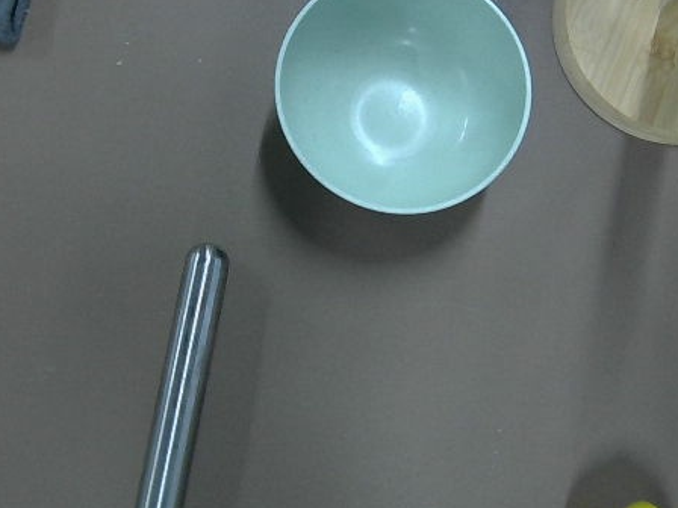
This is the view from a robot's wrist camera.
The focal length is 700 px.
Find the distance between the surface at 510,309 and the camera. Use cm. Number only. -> 40.4
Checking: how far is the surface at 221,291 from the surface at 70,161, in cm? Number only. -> 11.8
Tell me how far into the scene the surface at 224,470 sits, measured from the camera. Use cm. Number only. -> 39.6
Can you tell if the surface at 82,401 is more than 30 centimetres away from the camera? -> Yes.
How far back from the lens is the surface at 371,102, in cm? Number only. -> 40.2
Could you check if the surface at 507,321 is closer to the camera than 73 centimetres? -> Yes.
